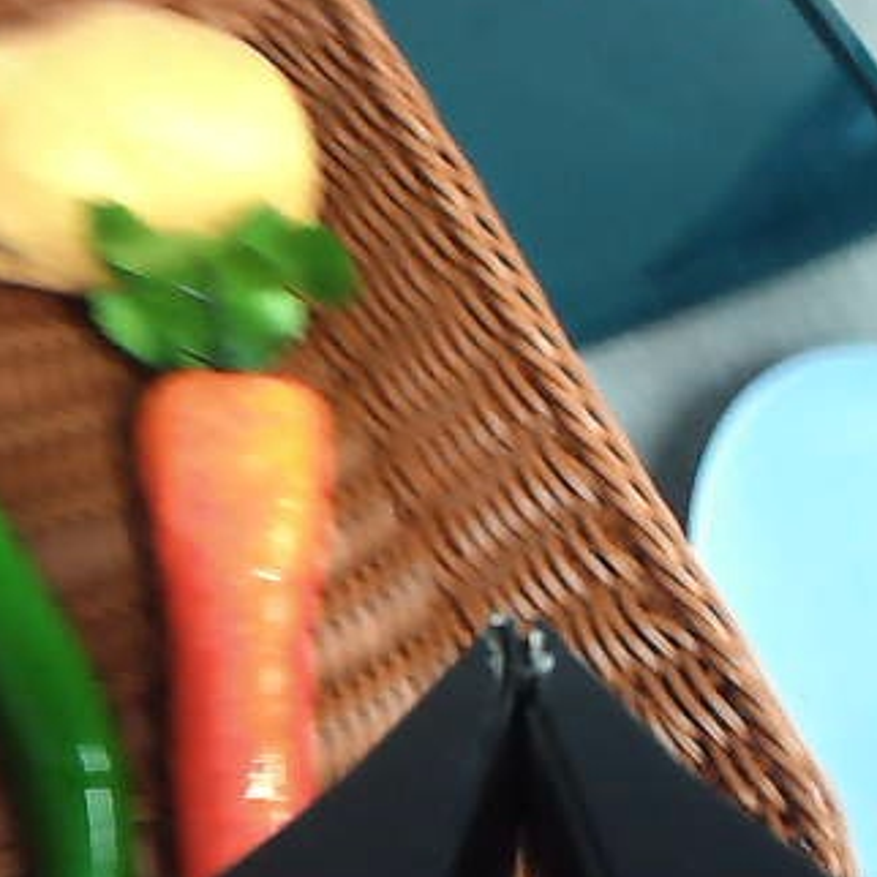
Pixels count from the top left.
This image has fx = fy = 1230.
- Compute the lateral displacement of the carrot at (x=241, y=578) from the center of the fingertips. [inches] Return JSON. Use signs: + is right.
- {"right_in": -2.3}
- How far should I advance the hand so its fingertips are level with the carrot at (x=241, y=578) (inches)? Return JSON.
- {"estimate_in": 4.6}
